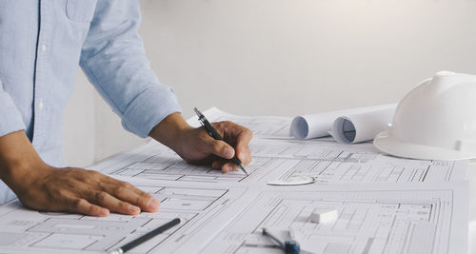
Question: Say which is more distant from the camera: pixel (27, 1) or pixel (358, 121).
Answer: pixel (358, 121)

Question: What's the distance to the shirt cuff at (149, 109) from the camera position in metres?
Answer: approximately 1.58 meters

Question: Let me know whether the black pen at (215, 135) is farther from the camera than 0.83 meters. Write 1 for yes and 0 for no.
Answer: 1

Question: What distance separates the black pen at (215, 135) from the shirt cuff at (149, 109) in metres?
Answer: approximately 0.16 meters

